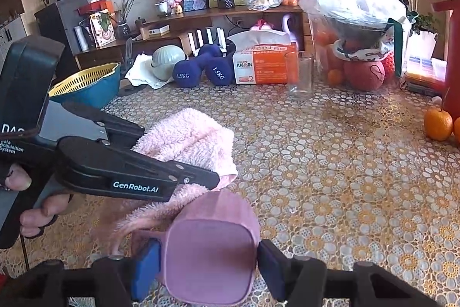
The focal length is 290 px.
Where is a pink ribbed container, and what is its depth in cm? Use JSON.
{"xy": [211, 262], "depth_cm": 13.8}
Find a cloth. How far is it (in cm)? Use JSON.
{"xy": [186, 145], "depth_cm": 24.9}
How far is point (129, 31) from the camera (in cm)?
221.7
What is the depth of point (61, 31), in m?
2.179
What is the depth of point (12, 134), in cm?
14.1
